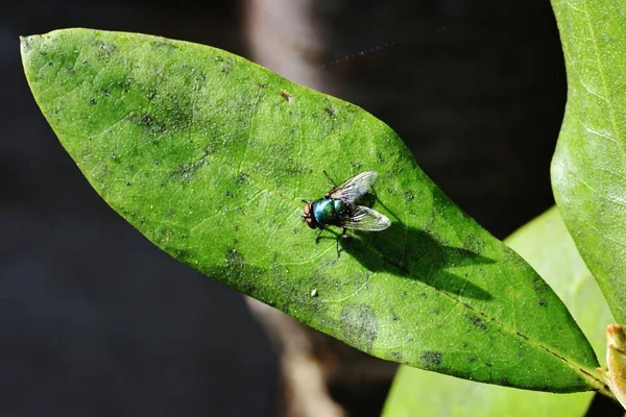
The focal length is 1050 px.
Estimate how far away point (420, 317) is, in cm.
11.7
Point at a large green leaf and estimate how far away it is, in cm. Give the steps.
Position in the image: (251, 188)
Opposite edges: (22, 42), (598, 384)
Apparent size = √((598 − 22)² + (384 − 42)²) = 670 px
Real size ≈ 7.4 cm
Depth = focal length × real size / apparent size = 1050 × 7.4 / 670 = 11.6 cm
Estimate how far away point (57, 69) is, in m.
0.110
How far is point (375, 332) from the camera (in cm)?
11.6
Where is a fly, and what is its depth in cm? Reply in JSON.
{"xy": [346, 207], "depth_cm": 12.5}
